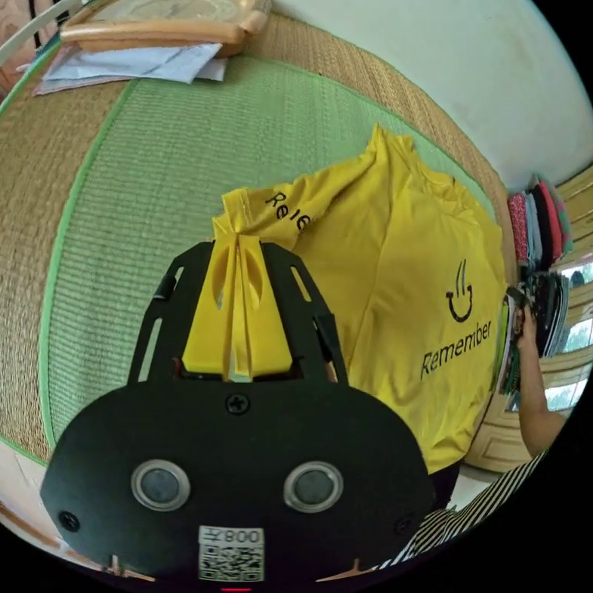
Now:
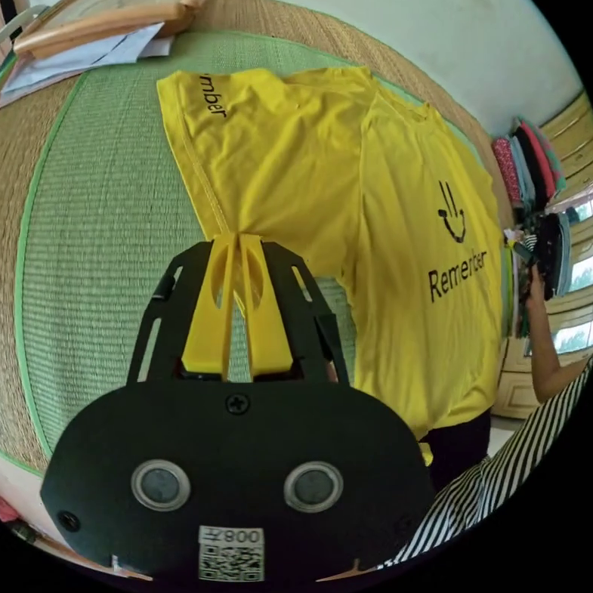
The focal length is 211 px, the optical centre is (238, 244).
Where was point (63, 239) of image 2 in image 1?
[103, 254]
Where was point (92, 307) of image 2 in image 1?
[126, 323]
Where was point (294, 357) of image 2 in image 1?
on the gripper
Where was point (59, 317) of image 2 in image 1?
[91, 326]
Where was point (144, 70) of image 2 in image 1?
[196, 92]
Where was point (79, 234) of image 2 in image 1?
[121, 253]
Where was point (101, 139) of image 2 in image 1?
[149, 160]
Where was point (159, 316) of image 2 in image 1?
on the gripper
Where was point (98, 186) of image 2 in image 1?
[144, 209]
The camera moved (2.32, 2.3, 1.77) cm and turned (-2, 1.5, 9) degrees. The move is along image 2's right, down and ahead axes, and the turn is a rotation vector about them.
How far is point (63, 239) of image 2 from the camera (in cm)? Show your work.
Same point in image 1: (103, 254)
Lens distortion: too large to triangulate
Estimated depth ≈ 12.5 cm
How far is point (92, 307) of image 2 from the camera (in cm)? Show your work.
Same point in image 1: (126, 323)
Lens distortion: too large to triangulate
Estimated depth ≈ 12.2 cm
